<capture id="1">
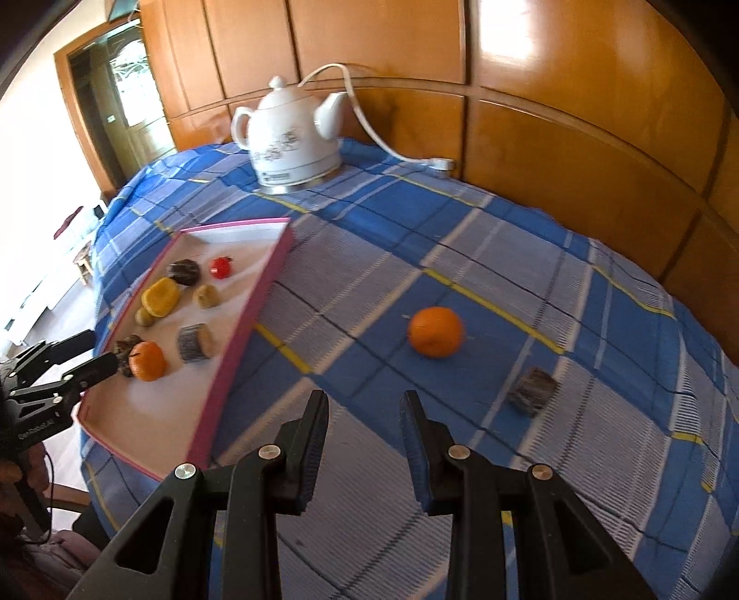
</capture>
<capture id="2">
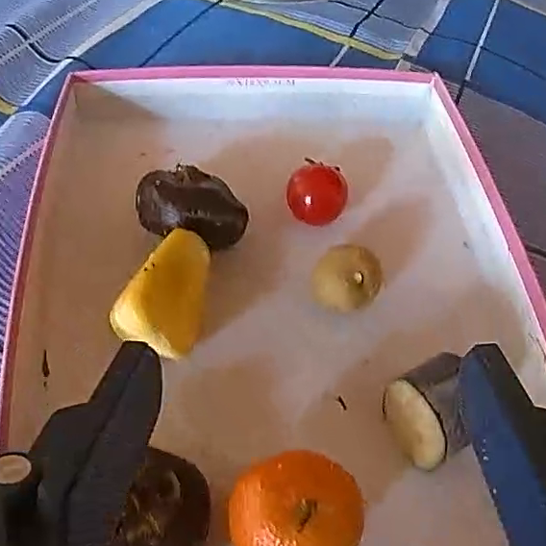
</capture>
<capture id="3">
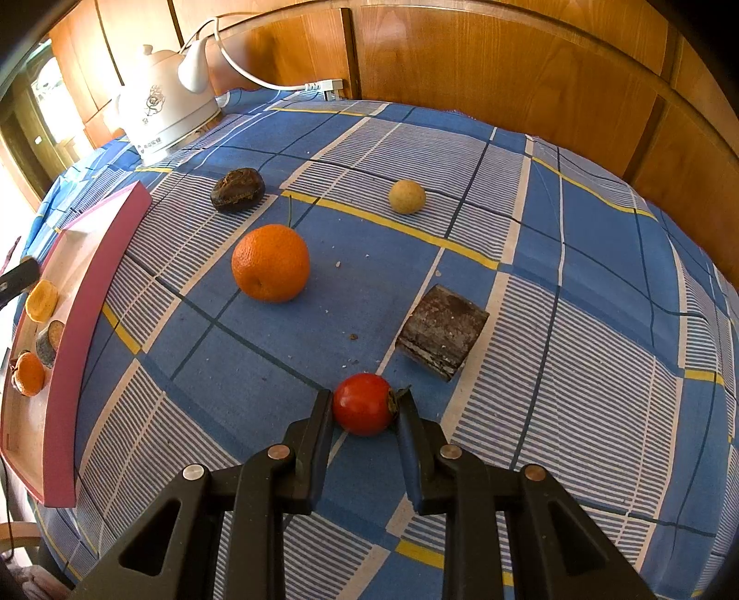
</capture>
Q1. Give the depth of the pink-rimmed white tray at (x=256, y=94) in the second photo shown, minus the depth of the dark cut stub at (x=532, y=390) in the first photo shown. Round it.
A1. 11 centimeters

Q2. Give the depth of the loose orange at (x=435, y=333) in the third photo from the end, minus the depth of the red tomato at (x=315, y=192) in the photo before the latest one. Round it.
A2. -3 centimeters

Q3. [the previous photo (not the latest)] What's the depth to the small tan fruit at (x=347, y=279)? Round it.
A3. 21 centimeters

